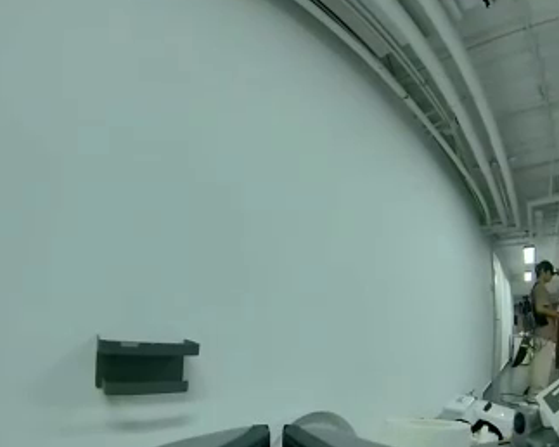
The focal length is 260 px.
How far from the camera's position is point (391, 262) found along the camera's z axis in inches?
43.48

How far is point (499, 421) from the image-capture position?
1.200 meters

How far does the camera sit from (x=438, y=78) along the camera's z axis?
1355 mm

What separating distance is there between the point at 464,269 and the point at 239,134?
2241 millimetres

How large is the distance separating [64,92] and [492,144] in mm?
2419

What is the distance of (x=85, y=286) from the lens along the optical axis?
396 millimetres

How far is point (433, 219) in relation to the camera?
1623mm

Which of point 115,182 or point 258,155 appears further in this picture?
point 258,155

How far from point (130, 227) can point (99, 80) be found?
35.4 centimetres

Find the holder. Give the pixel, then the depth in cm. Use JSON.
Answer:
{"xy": [144, 364], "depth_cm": 40.7}

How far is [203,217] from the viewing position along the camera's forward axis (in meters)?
0.593

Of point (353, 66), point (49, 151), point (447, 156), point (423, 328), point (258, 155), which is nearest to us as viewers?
point (49, 151)

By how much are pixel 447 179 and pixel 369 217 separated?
5.111ft

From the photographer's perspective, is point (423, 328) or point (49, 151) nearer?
point (49, 151)

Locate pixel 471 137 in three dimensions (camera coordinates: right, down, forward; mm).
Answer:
(1370, -690, 1705)

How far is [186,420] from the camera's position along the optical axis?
42.1 cm

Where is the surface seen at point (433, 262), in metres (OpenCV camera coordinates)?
(0.946, 0.201, 1.472)

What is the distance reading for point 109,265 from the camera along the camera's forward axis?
0.436 meters
